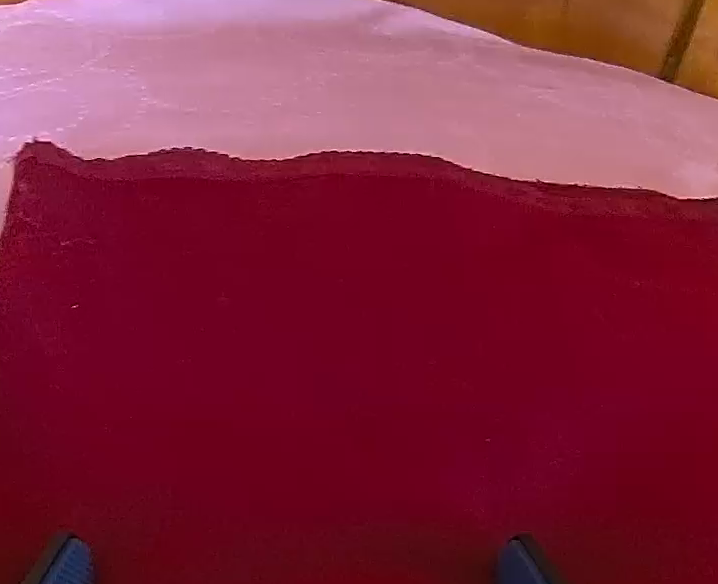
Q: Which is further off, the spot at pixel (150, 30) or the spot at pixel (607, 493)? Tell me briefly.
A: The more distant is the spot at pixel (150, 30).
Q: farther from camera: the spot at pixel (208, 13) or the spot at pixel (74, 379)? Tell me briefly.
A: I'd go with the spot at pixel (208, 13).
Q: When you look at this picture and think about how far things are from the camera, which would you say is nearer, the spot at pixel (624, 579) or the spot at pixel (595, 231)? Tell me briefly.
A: Should be the spot at pixel (624, 579).
